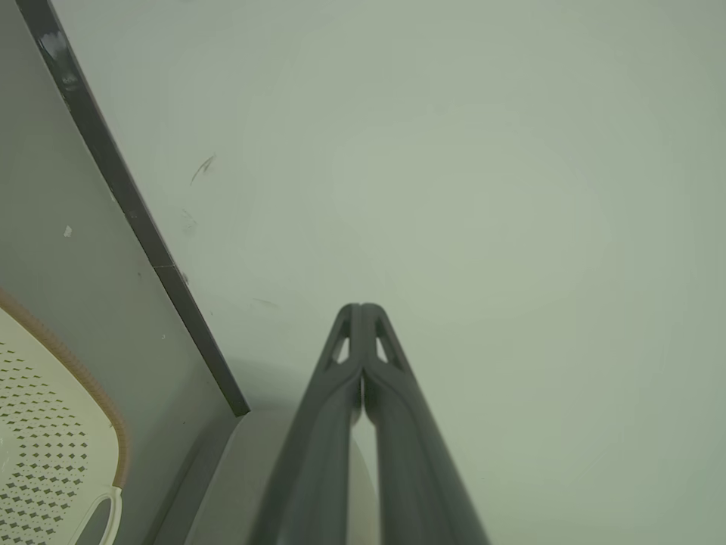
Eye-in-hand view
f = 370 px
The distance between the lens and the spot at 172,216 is 604 mm.
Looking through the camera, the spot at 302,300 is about 671 mm away.
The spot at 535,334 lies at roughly 643 mm from the camera.
